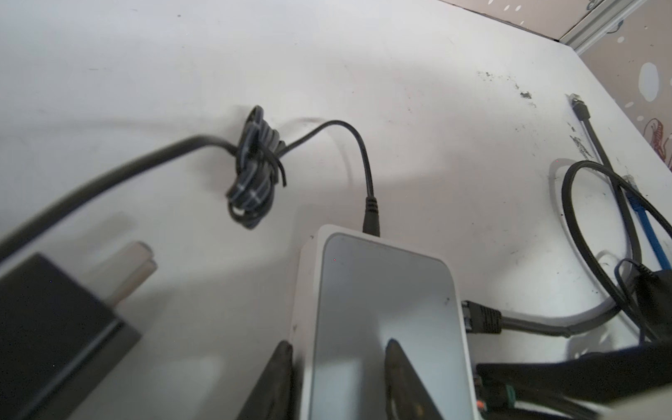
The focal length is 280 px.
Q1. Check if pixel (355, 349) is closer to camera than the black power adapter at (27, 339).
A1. No

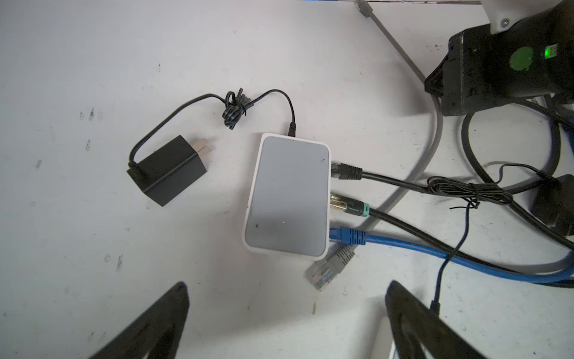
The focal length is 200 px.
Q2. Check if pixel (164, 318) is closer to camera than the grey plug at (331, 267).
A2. Yes

